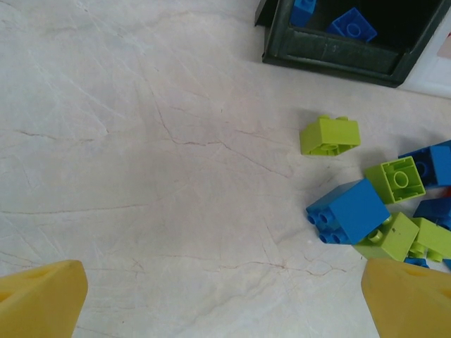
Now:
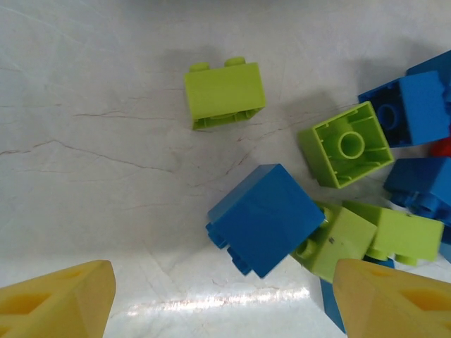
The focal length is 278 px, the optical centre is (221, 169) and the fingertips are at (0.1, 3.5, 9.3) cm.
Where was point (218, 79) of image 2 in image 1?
[336, 125]
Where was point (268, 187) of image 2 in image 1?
[359, 189]
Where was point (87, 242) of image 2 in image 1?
[229, 211]
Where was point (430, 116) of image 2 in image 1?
[447, 170]
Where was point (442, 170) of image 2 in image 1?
out of view
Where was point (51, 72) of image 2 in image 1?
[226, 103]
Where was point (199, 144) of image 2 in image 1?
[305, 164]
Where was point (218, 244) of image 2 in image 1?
[319, 224]
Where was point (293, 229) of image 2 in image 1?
[372, 217]
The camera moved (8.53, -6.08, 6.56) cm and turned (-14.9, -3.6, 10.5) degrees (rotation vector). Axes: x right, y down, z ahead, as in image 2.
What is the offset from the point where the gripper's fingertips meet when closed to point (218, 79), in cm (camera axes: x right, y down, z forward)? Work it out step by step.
Match in image 1: (336, 125)
Lens distortion: small
With the camera's turn undone = (336, 125) rotated by (14.9, 3.6, -10.5) degrees = (350, 18)
Shift in x = 350 − 218 = 132 px
Pixels from centre = 350 − 221 = 129 px
Depth = (focal length × move right − pixels from centre × move ahead) ÷ shift = (278 × 8.53 − 129 × 6.56) ÷ 132 = (2371.34 − 846.24) ÷ 132 = 1525.1 ÷ 132 = 11.6 cm
Right of the camera = (x − centre x) × depth ÷ focal length = (218 − 221) × 11.6 ÷ 278 = -0.1 cm
Down from the camera = (y − centre y) × depth ÷ focal length = (79 − 169) × 11.6 ÷ 278 = -3.8 cm
From the fingertips = (right, down, depth) − fingertips = (-0.1, -3.8, 11.6) − (0.1, 3.5, 9.3) = (-0.2, -7.3, 2.3) cm
Between the fingers? no
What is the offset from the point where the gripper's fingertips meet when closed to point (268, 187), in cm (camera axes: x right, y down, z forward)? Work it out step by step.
Match in image 1: (359, 189)
Lens distortion: small
With the camera's turn undone = (359, 189) rotated by (14.9, 3.6, -10.5) degrees = (380, 87)
Shift in x = 380 − 268 = 112 px
Pixels from centre = 380 − 221 = 159 px
Depth = (focal length × move right − pixels from centre × move ahead) ÷ shift = (278 × 8.53 − 159 × 6.56) ÷ 112 = (2371.34 − 1043.04) ÷ 112 = 1328.3 ÷ 112 = 11.9 cm
Right of the camera = (x − centre x) × depth ÷ focal length = (268 − 221) × 11.9 ÷ 278 = 2.0 cm
Down from the camera = (y − centre y) × depth ÷ focal length = (187 − 169) × 11.9 ÷ 278 = 0.8 cm
From the fingertips = (right, down, depth) − fingertips = (2.0, 0.8, 11.9) − (0.1, 3.5, 9.3) = (1.9, -2.7, 2.6) cm
Between the fingers? no
